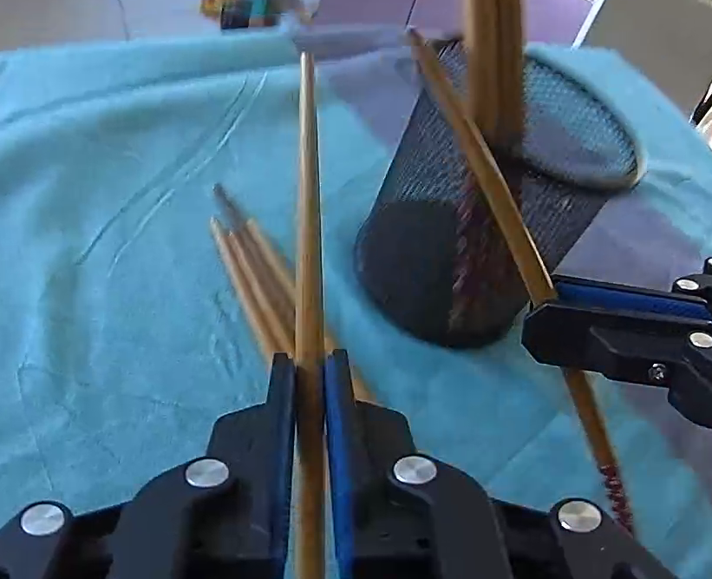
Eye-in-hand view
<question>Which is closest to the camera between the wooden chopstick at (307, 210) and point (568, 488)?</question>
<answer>The wooden chopstick at (307, 210) is closer.</answer>
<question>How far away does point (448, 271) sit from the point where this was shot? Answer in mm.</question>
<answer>Around 188 mm.</answer>
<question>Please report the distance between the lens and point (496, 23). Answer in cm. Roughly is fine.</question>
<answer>The camera is 17 cm from point (496, 23).</answer>
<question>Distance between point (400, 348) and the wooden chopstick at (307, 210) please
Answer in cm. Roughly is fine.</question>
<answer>Around 8 cm.</answer>
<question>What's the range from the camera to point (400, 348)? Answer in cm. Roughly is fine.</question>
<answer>I'd estimate 20 cm.</answer>
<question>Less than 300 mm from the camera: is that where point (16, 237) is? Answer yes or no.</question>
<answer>yes</answer>
